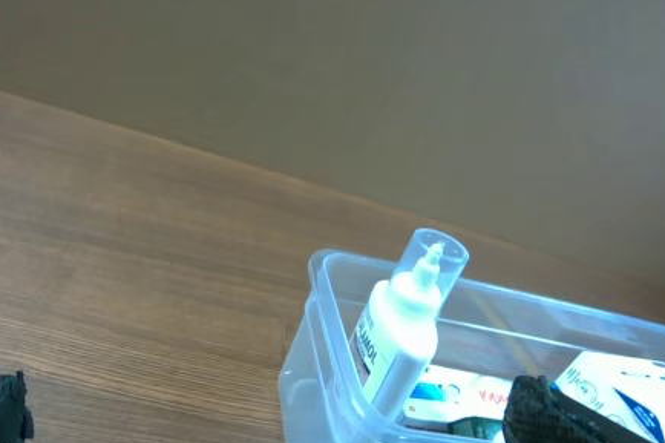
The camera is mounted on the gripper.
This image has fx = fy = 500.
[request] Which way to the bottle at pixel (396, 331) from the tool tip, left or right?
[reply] I'd say right.
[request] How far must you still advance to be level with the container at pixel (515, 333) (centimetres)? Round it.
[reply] About 21 centimetres along the axis.
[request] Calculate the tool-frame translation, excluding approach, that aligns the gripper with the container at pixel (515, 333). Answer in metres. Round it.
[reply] To line the gripper up with the container at pixel (515, 333) in its own frame, it should move 0.18 metres right and 0.15 metres down.
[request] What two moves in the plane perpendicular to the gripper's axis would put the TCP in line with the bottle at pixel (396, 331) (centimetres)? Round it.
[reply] The in-plane displacement from the gripper axis to the bottle at pixel (396, 331) amounts to 6 centimetres right and 8 centimetres down.
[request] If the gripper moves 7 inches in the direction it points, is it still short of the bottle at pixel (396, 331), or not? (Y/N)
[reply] N
